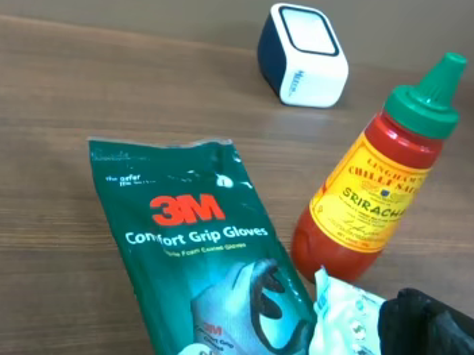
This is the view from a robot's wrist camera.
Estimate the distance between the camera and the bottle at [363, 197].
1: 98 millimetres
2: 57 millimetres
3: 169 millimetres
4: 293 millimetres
4: 293 millimetres
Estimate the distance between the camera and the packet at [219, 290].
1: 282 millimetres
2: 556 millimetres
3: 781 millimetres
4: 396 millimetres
1: 282 millimetres
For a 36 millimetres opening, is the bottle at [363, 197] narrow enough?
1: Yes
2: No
2: No
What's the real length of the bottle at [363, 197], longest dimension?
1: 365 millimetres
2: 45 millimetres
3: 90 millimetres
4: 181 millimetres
4: 181 millimetres
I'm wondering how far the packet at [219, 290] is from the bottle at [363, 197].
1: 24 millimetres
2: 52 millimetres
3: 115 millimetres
3: 115 millimetres
